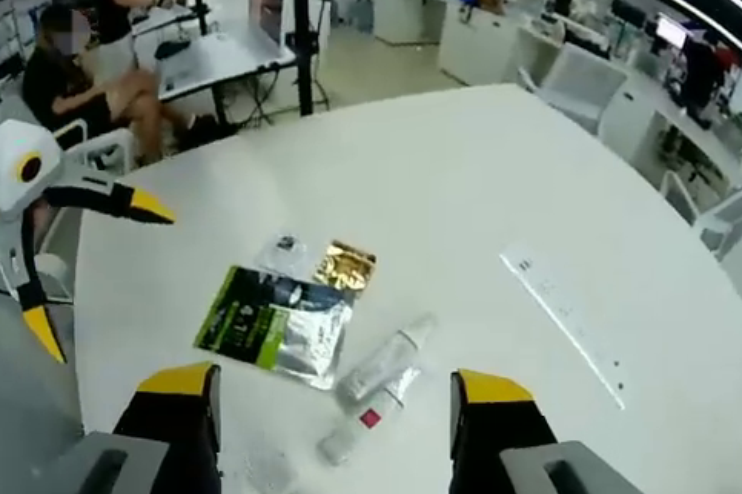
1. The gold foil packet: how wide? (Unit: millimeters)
62 mm
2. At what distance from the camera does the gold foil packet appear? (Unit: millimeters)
394 mm
